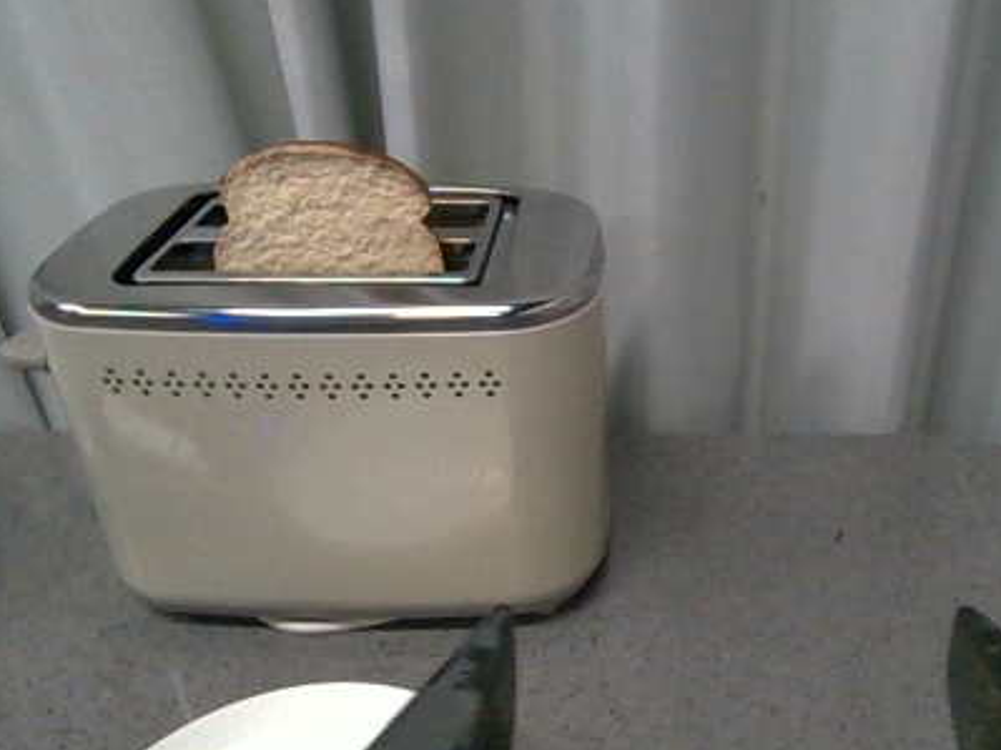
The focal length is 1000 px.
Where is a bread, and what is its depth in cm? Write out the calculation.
Location: (314, 206)
Edge pixels: (224, 208), (427, 208)
Size in the image = 427 - 224 = 203 px
Physical size ≈ 9.2 cm
Depth = focal length × physical size / size in the image = 1000 × 9.2 / 203 = 45.3 cm
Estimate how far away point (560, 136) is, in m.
0.63
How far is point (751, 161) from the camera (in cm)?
62.8
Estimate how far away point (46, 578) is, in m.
0.54
